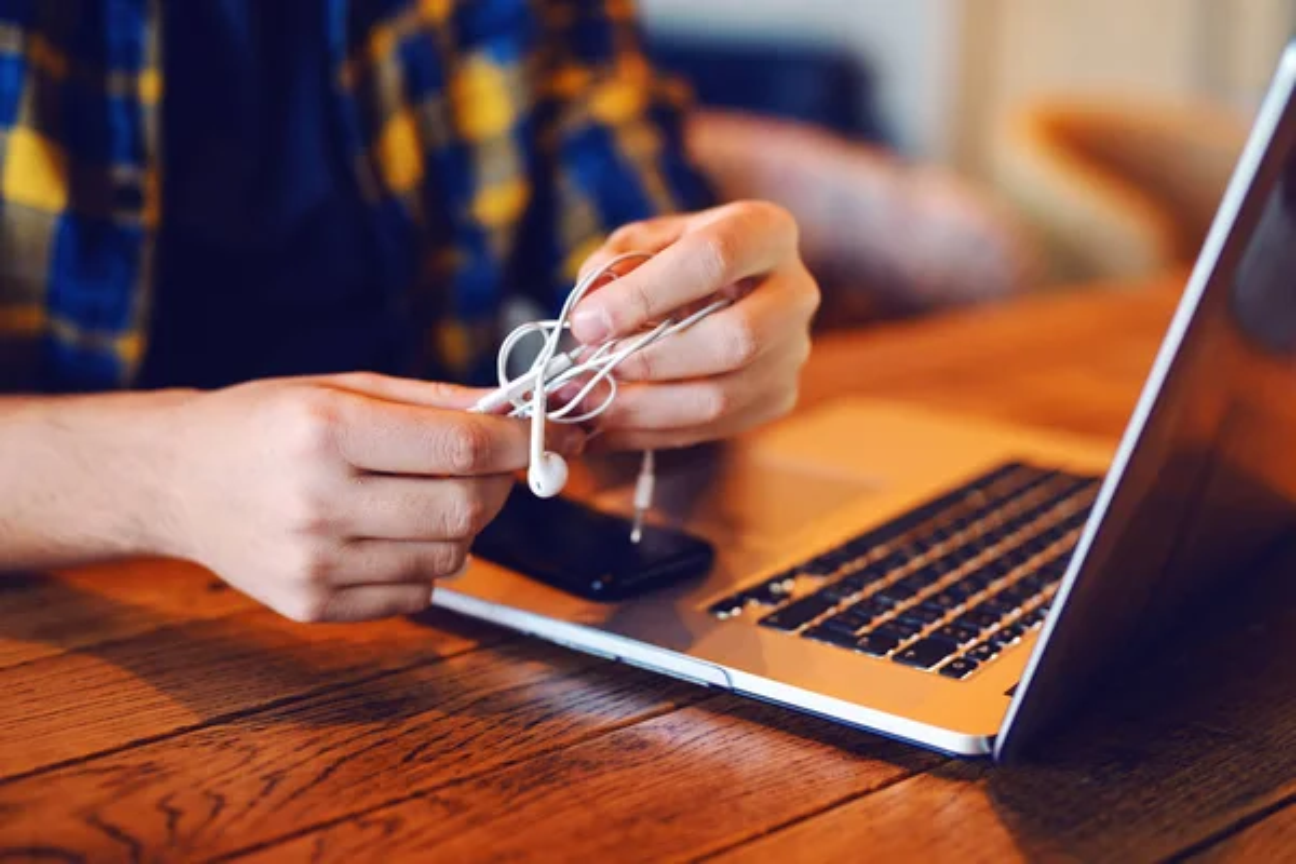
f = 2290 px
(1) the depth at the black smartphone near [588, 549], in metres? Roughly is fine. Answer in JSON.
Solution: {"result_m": 1.23}
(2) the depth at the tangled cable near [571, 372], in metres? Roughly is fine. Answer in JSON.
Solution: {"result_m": 1.11}
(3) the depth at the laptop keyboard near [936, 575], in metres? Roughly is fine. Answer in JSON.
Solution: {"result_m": 1.25}
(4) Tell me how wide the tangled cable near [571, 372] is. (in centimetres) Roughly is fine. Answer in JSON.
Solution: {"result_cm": 9}
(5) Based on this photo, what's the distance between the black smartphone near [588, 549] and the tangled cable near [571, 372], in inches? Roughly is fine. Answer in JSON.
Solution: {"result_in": 6}
